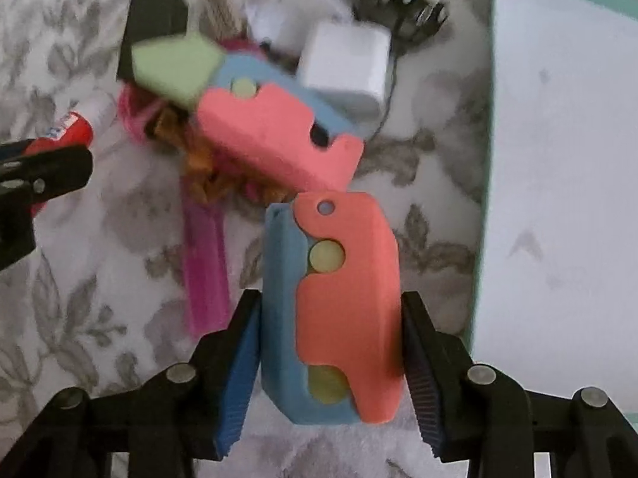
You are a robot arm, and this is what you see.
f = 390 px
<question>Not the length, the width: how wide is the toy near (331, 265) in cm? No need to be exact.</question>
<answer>around 4 centimetres</answer>
